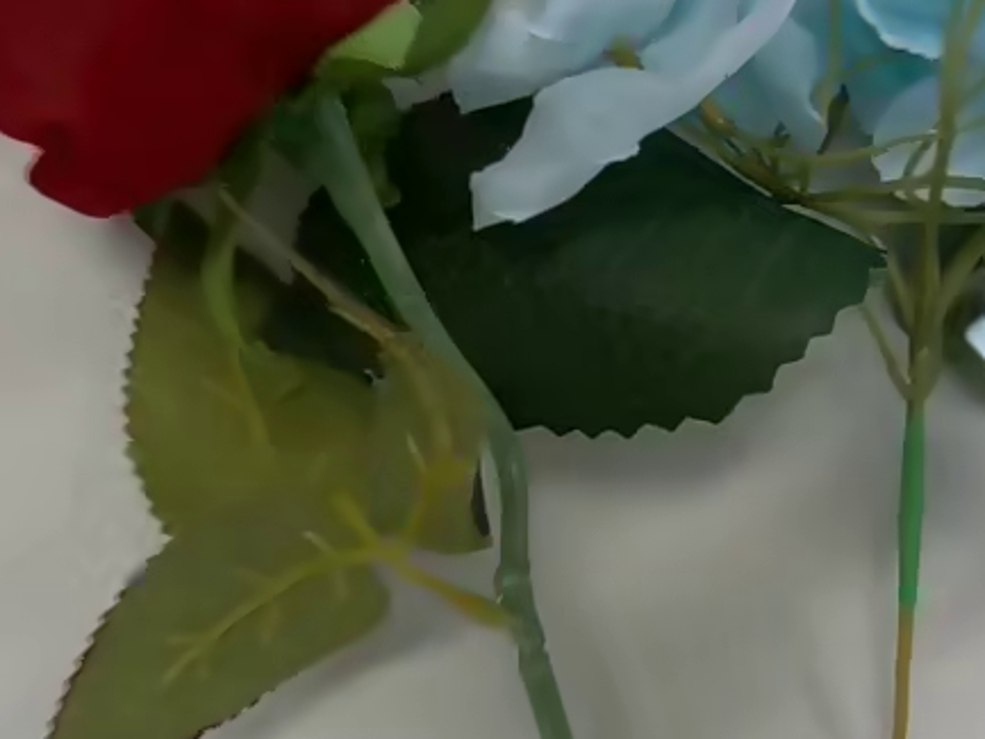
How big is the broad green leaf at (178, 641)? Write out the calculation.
True size ~ 6.1 cm
Edge pixels: (57, 715), (353, 537)
Size in pixels = sqrt((353 - 57)**2 + (715 - 537)**2) = 345 px
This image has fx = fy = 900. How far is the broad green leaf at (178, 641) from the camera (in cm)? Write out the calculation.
Distance from the camera = focal length * true size / size in pixels = 900 * 6.1 / 345 = 15.9 cm
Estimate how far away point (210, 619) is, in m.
0.164
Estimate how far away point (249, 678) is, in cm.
16.7
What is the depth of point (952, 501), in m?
0.208
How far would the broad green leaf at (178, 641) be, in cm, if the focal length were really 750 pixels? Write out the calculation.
Distance from the camera = focal length * true size / size in pixels = 750 * 6.1 / 345 = 13.3 cm
